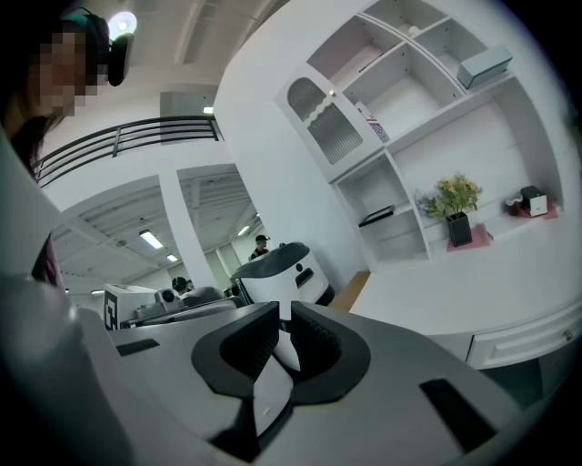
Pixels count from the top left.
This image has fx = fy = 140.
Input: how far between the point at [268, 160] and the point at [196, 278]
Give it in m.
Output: 1.379 m
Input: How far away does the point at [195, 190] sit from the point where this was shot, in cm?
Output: 215.3 cm
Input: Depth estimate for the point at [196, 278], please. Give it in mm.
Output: 1147 mm
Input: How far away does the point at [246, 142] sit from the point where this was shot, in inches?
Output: 57.3 in
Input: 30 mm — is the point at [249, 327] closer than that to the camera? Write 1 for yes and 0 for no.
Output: 0
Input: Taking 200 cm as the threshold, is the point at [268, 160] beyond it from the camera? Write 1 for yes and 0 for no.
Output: 0
